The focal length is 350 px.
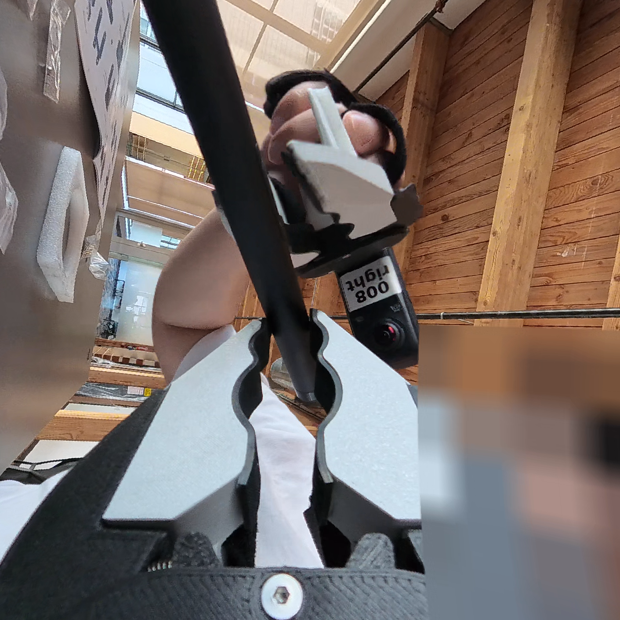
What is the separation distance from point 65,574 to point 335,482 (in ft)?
0.157

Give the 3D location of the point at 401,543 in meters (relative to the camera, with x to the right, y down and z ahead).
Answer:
(0.016, 0.042, 0.059)

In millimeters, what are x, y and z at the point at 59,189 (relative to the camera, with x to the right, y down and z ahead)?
(-226, -103, 318)

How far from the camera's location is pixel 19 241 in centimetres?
25.0

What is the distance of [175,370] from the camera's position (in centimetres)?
40.5

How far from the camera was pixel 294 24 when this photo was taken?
4235mm

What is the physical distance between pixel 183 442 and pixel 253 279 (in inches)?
2.39

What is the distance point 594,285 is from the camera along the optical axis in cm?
213.0

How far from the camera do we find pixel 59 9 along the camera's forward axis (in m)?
0.269

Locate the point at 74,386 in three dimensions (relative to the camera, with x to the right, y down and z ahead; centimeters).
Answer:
(-43.3, 14.6, 60.7)

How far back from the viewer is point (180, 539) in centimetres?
5.5

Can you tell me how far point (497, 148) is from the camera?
2987mm

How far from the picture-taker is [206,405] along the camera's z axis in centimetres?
8.6

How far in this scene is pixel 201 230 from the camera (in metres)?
0.333

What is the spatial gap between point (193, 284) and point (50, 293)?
0.496 ft
